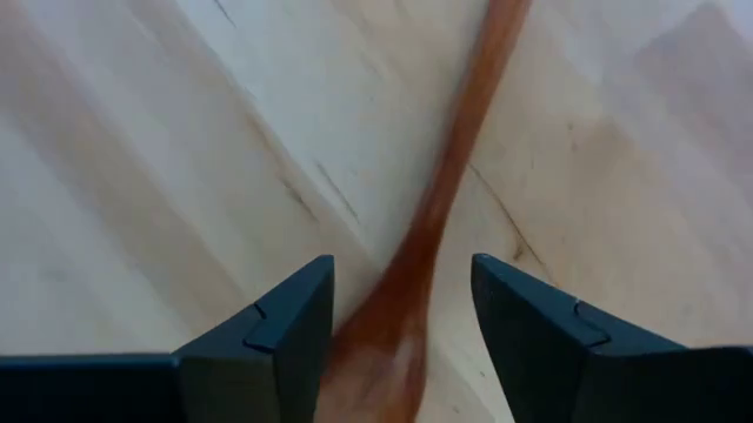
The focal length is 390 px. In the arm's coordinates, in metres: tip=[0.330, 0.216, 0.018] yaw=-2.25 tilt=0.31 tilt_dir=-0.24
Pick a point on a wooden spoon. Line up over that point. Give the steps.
Wooden spoon: pixel (453, 188)
Spot straight below the gripper: (414, 258)
Error right in the image ≈ 0.013 m
Error up in the image ≈ 0.024 m
Image right, in the arm's axes = (cos(yaw), sin(yaw)) = (cos(-2.25), sin(-2.25)) = (-0.628, -0.778)
Image up, in the arm's axes = (-sin(yaw), cos(yaw)) = (0.778, -0.628)
Move = error right * image right + error up * image up = 0.013 * (-0.628, -0.778) + 0.024 * (0.778, -0.628) = (0.011, -0.025) m
New position = tip + move = (0.330, 0.216) + (0.011, -0.025) = (0.341, 0.191) m
Length of the move = sqrt(0.011^2 + (-0.025)^2) = 0.027 m
Lined up before moving (within 0.02 m)? 0.027 >= 0.02, so no
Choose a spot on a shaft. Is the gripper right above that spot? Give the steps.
Shaft: pixel (406, 294)
Spot straight below the gripper: (414, 258)
Error right in the image ≈ -0.003 m
Error up in the image ≈ -0.013 m
Image right, in the arm's axes = (cos(yaw), sin(yaw)) = (cos(-2.25), sin(-2.25)) = (-0.628, -0.778)
Image up, in the arm's axes = (-sin(yaw), cos(yaw)) = (0.778, -0.628)
Move = error right * image right + error up * image up = -0.003 * (-0.628, -0.778) + (-0.013) * (0.778, -0.628) = (-0.008, 0.010) m
New position = tip + move = (0.330, 0.216) + (-0.008, 0.010) = (0.322, 0.226) m
Length of the move = sqrt((-0.008)^2 + 0.010^2) = 0.013 m
Lined up (within 0.02 m)? 0.013 < 0.02, so yes
